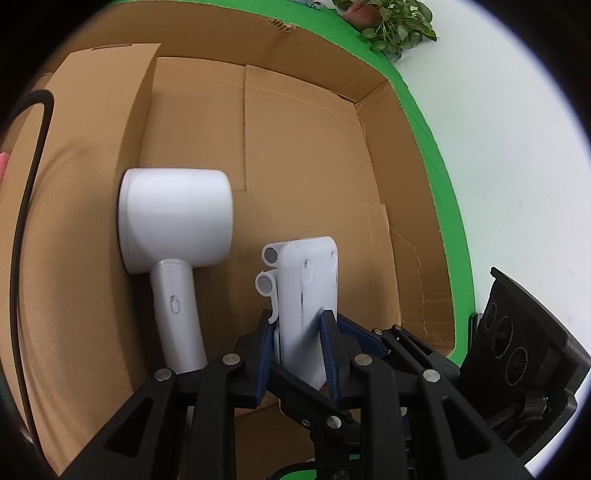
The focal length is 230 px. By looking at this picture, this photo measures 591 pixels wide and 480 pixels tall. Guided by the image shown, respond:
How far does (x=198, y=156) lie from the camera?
14.3cm

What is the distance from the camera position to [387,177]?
248 millimetres

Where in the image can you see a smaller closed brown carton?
[99,110]

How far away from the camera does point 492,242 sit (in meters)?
0.449

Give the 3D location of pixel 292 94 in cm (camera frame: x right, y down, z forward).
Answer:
(-0.4, -18.0, 20.9)

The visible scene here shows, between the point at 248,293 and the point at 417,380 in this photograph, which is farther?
the point at 248,293

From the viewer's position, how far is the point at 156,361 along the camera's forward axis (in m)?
0.109

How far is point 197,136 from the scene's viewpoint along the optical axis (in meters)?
0.143

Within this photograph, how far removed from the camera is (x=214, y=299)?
138mm

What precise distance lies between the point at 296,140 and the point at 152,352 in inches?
8.29

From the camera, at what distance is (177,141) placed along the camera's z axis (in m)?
0.134

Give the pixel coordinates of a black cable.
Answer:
(33, 171)

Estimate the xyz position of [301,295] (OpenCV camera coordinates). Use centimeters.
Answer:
(0.3, 2.0, 11.4)

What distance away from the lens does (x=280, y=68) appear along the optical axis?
0.650ft

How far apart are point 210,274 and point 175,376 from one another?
7.9cm

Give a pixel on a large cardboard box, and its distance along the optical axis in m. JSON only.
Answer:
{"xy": [314, 147], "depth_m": 0.211}

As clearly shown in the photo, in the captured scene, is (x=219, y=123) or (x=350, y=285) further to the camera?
(x=350, y=285)

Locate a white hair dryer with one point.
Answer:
(177, 221)

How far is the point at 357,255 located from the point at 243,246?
11.5 centimetres

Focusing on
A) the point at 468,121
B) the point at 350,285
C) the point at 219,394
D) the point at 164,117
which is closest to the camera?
the point at 219,394
